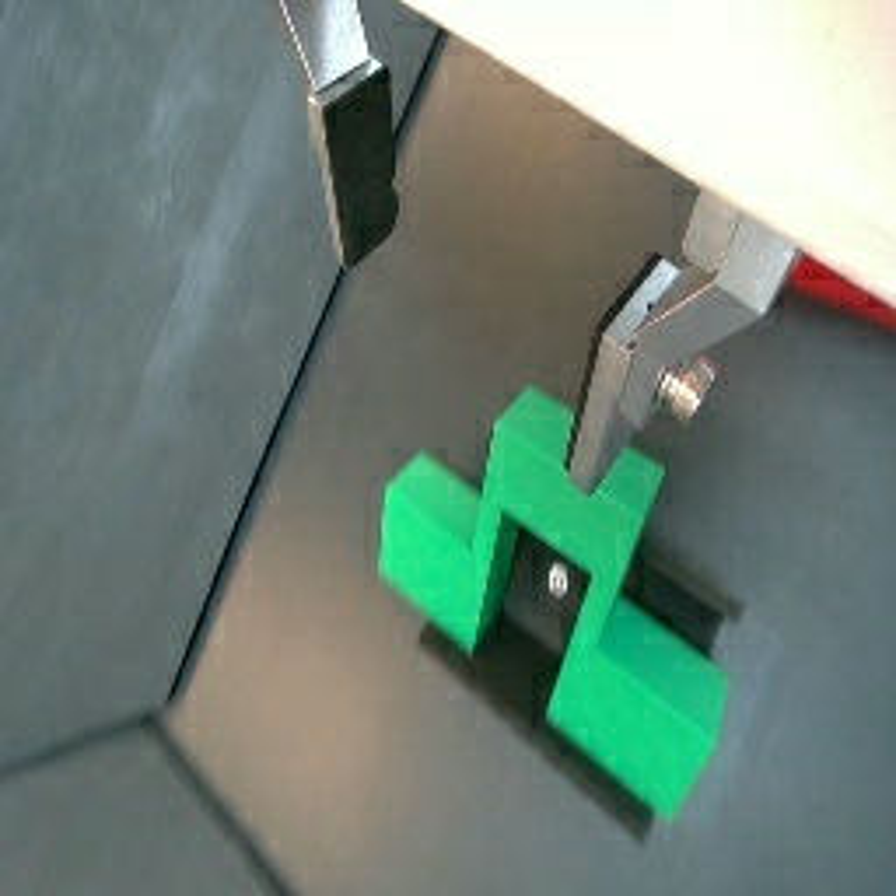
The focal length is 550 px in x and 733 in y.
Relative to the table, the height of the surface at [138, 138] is 94 mm.
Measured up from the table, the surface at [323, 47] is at 198 mm.
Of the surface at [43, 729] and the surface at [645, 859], the surface at [645, 859] is lower.
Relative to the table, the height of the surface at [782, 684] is 0 mm.
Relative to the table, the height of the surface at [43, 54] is 130 mm.
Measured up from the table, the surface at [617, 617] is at 44 mm.
